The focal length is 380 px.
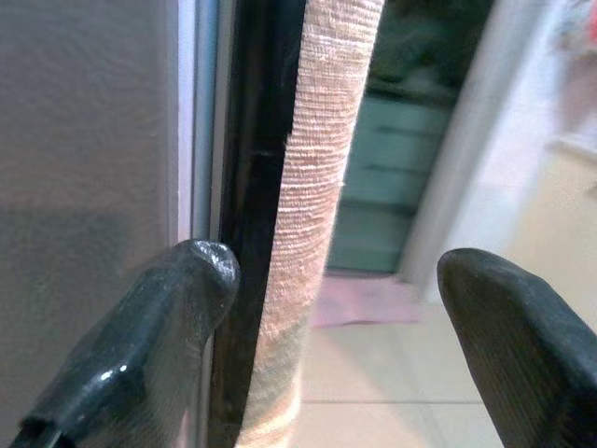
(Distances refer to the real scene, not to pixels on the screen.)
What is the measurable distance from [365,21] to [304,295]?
0.077 metres

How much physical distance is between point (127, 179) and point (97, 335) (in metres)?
0.052

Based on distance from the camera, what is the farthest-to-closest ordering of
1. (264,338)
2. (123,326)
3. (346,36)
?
(264,338) → (346,36) → (123,326)

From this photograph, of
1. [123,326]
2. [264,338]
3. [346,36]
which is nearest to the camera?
[123,326]

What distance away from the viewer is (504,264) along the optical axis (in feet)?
0.282

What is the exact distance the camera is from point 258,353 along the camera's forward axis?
12.2 centimetres

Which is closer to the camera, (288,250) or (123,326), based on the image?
(123,326)

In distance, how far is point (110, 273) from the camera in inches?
4.22

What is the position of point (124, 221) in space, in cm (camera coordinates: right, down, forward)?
(-4.9, -0.1, 10.5)

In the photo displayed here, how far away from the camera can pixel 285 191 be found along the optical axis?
9.9 centimetres

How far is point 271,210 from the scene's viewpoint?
101 mm

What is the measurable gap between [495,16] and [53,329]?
1.208 m

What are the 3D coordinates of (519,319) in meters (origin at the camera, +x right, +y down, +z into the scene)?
(0.039, 0.017, 0.067)

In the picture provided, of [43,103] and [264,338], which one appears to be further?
[264,338]

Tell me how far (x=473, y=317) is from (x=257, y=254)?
56mm

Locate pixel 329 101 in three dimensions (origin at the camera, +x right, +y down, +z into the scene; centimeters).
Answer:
(0.7, -2.9, 9.0)

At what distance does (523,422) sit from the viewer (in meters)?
0.064

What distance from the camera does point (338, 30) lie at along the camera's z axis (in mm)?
83

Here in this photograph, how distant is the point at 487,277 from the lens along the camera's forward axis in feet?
0.267

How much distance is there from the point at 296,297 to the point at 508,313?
62mm

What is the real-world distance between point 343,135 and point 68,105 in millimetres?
64

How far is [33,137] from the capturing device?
86 mm

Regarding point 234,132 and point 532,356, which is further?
point 234,132
